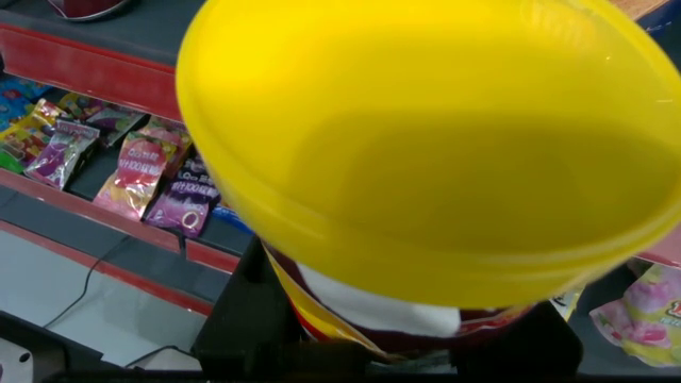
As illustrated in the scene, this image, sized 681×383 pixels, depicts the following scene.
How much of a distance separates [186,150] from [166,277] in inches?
18.31

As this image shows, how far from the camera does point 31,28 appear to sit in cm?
27.7

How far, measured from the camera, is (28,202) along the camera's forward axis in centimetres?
111.8

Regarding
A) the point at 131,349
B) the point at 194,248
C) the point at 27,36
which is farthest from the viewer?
the point at 131,349

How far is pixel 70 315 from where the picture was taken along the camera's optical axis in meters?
1.056

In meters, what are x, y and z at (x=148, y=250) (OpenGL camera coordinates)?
(-0.552, -0.165, -1.035)

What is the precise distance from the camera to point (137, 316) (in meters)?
1.049

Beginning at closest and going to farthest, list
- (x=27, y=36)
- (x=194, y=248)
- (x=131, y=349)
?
(x=27, y=36), (x=194, y=248), (x=131, y=349)

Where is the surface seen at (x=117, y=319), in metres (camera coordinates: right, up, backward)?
(-0.650, -0.373, -1.047)

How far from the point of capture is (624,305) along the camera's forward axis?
0.501 metres

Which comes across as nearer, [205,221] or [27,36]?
[27,36]

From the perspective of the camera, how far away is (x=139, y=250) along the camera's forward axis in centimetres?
103.5

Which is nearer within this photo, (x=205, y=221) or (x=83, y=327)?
(x=205, y=221)

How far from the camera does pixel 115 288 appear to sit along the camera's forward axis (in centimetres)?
108.6

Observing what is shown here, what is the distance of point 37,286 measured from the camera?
1104 mm

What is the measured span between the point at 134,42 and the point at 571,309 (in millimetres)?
683

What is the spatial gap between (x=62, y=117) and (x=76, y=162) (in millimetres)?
121

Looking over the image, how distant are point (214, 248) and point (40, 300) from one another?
2.828ft

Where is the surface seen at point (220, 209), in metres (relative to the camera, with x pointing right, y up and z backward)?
(-0.211, -0.027, -0.643)

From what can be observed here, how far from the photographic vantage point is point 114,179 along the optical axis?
0.684 meters

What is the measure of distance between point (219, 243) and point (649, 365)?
0.709m

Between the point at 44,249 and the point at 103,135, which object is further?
the point at 44,249

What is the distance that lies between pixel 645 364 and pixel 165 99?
2.405 feet
